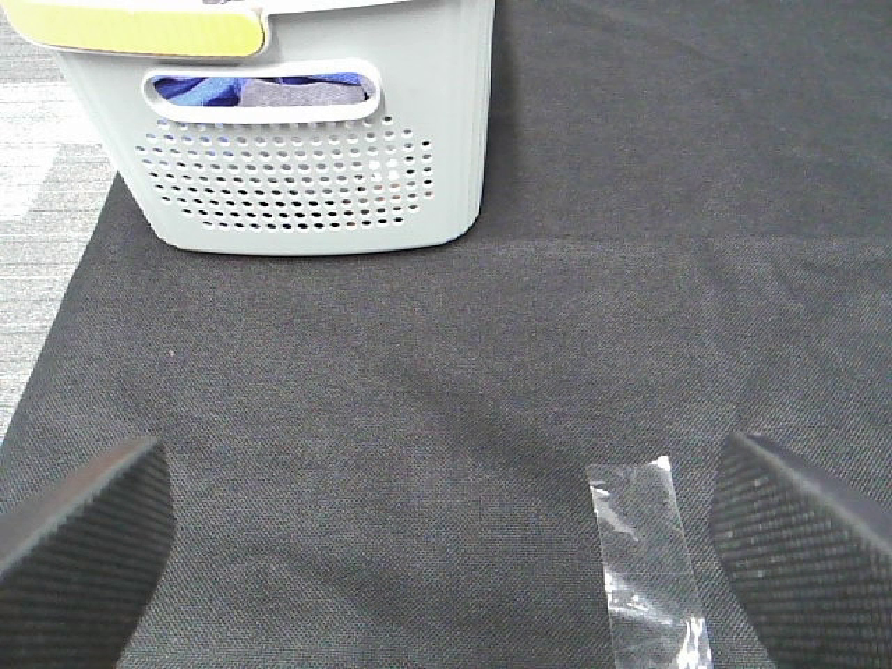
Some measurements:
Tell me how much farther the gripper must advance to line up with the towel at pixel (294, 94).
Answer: about 295 mm
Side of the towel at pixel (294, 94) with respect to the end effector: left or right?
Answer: left
